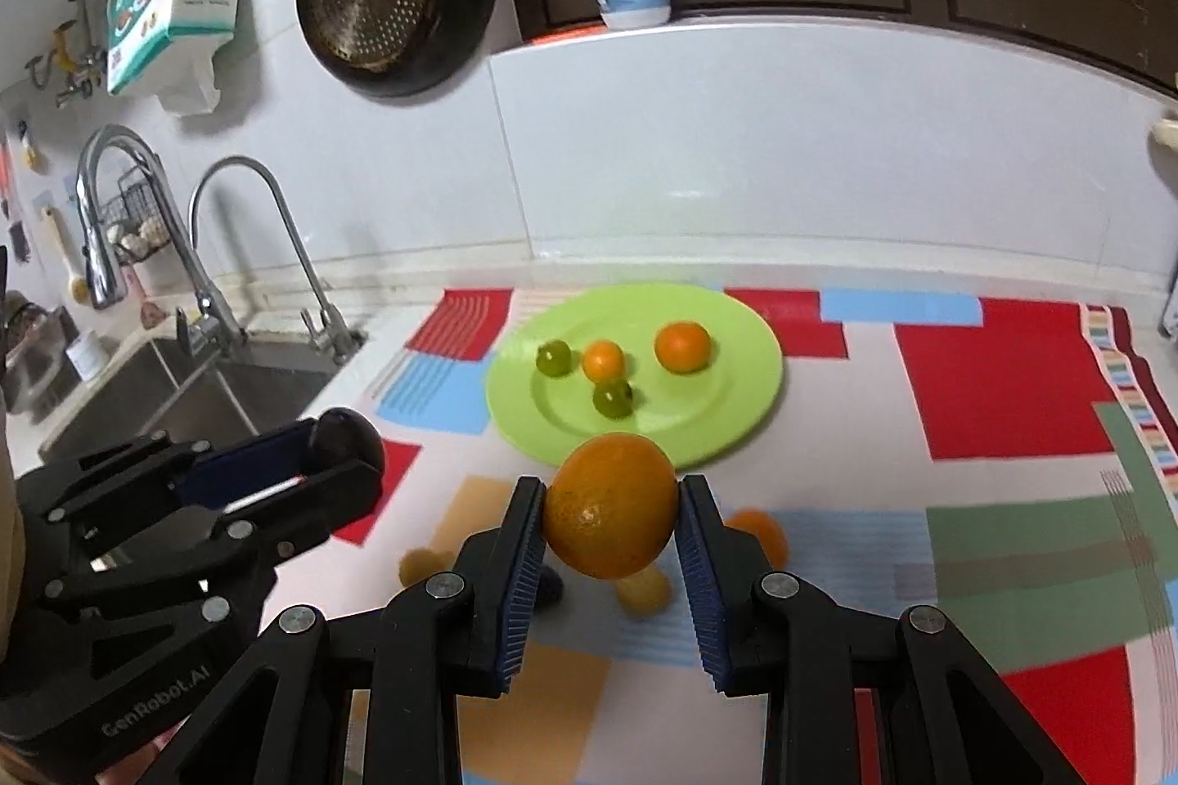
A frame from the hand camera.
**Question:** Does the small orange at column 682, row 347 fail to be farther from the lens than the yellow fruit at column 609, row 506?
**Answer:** no

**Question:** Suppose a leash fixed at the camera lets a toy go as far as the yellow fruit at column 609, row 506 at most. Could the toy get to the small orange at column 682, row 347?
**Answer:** no

